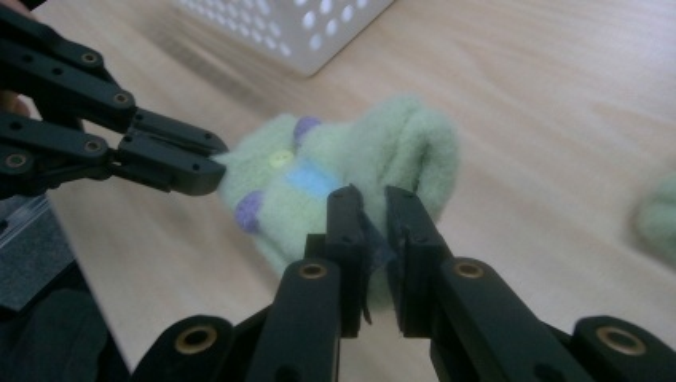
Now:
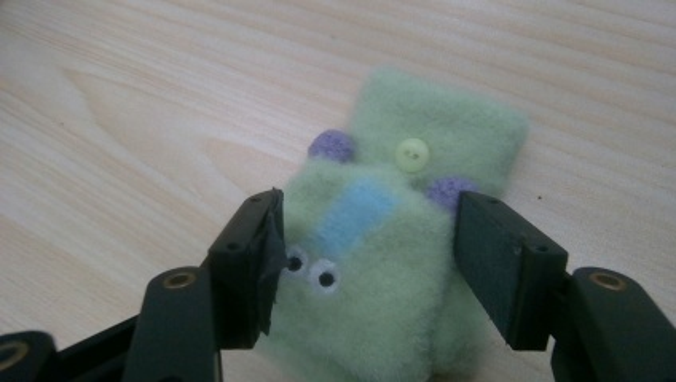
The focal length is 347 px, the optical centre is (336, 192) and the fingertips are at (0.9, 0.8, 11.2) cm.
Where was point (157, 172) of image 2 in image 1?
[547, 117]
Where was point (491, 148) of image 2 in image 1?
out of view
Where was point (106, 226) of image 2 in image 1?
[500, 146]
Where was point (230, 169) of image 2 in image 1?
[624, 123]
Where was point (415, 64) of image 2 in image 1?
out of view
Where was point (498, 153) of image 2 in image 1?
out of view
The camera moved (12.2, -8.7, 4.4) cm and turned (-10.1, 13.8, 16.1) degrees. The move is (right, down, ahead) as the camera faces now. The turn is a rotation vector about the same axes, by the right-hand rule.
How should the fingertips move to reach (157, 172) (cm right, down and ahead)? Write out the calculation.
In image 1: (547, 117)
Lens distortion: small
Without the rotation = (547, 117) rotated by (10.1, -13.8, -16.1) degrees = (421, 18)
Disparity in x = 421 - 157 = 264 px
Pixels from centre = 421 - 336 = 85 px
Depth = (focal length × move right - pixels from centre × move ahead) / disparity = (347 × 12.2 - 85 × 4.4) / 264 = (4233.4 - 374) / 264 = 3859.4 / 264 = 14.6 cm
Right of the camera = (x - centre x) × depth / focal length = (157 - 336) × 14.6 / 347 = -7.5 cm
Down from the camera = (y - centre y) × depth / focal length = (172 - 192) × 14.6 / 347 = -0.8 cm
Offset = (right, down, depth) - fingertips = (-7.5, -0.8, 14.6) - (0.9, 0.8, 11.2) = (-8.4, -1.6, 3.4) cm
Between the fingers? no
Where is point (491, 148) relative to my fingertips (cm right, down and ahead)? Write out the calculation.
In image 1: out of view, so can't triangulate
Depth ≈ 12.2 cm
Right of the camera = (x - centre x) × depth / focal length = (491 - 336) × 12.2 / 347 = 5.4 cm
Down from the camera = (y - centre y) × depth / focal length = (148 - 192) × 12.2 / 347 = -1.5 cm
Offset = (right, down, depth) - fingertips = (5.4, -1.5, 12.2) - (0.9, 0.8, 11.2) = (4.5, -2.3, 1.0) cm
Between the fingers? no
